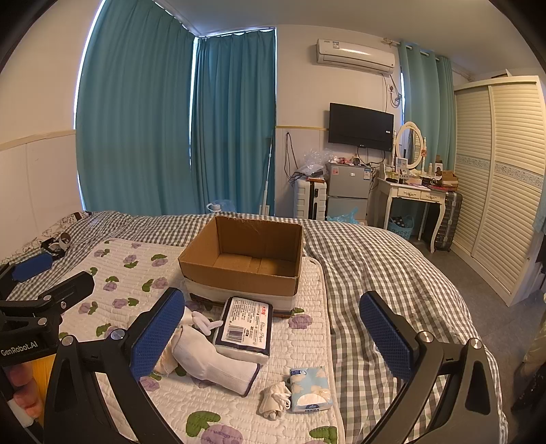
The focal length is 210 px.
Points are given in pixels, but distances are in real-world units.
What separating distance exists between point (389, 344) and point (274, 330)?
324 millimetres

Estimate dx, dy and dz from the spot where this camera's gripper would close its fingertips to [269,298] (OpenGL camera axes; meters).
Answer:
(-0.006, -0.085, -0.230)

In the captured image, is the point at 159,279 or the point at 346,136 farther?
the point at 346,136

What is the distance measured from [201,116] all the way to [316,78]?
1339 millimetres

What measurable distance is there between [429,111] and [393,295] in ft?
8.15

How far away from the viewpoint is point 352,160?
6.232 ft

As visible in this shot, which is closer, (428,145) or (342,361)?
(342,361)

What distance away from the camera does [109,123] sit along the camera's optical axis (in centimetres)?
91.8

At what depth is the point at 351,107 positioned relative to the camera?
1796 mm

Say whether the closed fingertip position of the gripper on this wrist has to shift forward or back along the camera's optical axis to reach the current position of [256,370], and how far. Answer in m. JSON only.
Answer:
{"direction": "forward", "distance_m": 0.115}

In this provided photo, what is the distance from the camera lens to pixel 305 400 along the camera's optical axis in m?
0.20

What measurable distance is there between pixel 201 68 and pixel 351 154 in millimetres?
2000

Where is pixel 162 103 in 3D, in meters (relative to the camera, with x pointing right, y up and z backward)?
(-0.964, 1.102, -1.428)

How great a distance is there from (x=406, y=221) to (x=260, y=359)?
2277mm

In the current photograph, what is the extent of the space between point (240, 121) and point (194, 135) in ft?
1.82

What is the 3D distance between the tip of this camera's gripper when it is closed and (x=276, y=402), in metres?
0.19

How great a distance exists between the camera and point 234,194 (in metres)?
2.40

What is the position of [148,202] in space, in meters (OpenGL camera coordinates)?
(-1.012, 0.223, -1.506)

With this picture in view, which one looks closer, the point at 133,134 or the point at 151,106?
the point at 133,134

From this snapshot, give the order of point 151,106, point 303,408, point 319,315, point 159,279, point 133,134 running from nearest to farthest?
point 303,408 < point 319,315 < point 159,279 < point 133,134 < point 151,106

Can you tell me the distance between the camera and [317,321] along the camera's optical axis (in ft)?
1.23

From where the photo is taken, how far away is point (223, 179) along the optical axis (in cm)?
234.5

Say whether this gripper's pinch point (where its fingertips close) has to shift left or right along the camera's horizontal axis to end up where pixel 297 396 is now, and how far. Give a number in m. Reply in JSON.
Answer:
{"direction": "right", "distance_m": 0.032}

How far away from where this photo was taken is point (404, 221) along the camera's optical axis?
6.452 ft

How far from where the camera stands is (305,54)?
1.70m

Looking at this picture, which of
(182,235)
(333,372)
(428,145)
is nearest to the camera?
(333,372)

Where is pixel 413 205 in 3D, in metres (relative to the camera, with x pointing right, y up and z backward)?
(1.638, 0.273, -2.041)
